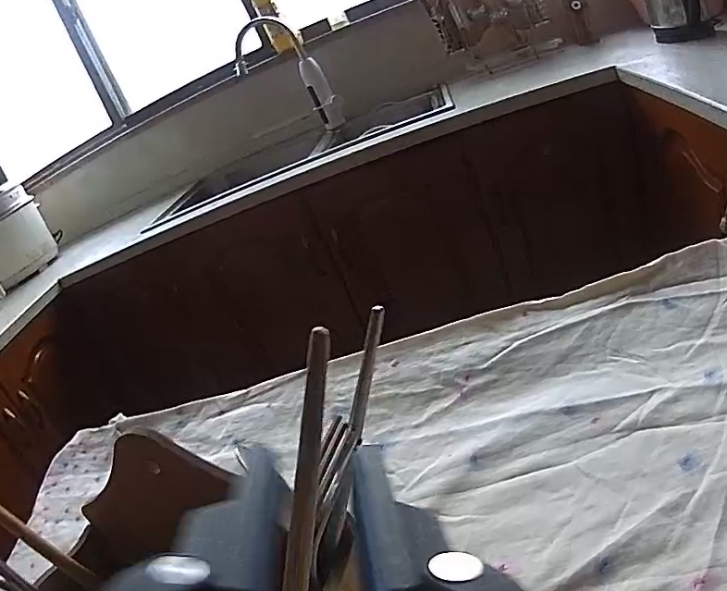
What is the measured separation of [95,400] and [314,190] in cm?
76.1

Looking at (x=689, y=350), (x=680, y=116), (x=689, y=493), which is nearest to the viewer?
(x=689, y=493)

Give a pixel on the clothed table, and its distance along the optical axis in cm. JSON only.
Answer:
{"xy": [708, 465], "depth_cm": 26.5}

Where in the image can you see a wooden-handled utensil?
(313, 419)

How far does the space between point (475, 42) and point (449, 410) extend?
116.7 cm

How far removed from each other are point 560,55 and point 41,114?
171.5 cm

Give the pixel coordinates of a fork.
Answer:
[348,447]

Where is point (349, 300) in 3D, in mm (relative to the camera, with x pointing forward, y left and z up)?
(1227, 31, -10)

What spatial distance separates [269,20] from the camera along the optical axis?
4.492 ft

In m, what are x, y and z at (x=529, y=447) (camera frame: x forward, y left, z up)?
(0.338, -0.105, -0.094)

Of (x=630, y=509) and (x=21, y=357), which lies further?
(x=21, y=357)

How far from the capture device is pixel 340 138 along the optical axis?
1.271 m

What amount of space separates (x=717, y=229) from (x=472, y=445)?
63.1 centimetres

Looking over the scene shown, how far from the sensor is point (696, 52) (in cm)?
82.8

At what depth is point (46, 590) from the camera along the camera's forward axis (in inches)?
7.47

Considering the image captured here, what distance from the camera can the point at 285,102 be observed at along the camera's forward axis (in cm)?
155.6

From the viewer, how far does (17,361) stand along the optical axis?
42.79 inches

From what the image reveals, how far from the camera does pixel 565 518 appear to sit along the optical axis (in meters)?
0.282

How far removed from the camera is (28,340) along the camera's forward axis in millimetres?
1135

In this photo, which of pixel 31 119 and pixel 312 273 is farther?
pixel 31 119
